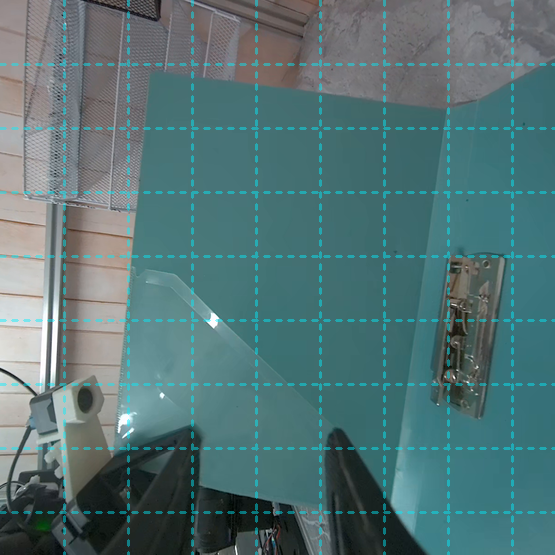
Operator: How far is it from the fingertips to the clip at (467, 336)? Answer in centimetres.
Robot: 18.2 cm
